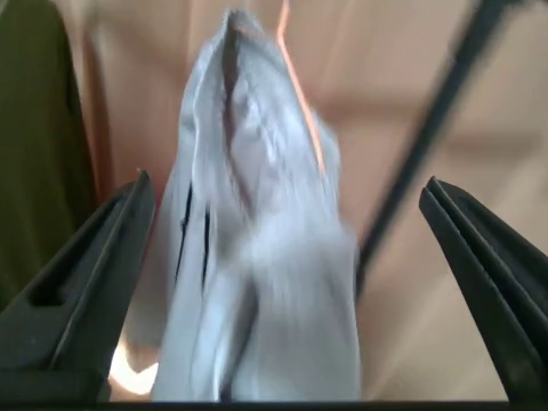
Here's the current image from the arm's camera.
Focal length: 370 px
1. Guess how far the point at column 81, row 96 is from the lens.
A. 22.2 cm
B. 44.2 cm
B
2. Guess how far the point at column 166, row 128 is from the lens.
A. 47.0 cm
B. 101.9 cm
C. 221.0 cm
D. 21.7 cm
A
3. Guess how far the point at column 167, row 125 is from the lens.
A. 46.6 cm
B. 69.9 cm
A
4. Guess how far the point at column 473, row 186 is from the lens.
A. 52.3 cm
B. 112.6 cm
A
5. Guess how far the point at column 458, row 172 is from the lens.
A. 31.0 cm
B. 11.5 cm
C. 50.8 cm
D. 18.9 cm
C
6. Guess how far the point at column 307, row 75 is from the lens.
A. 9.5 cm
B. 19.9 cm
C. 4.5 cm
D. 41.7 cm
D
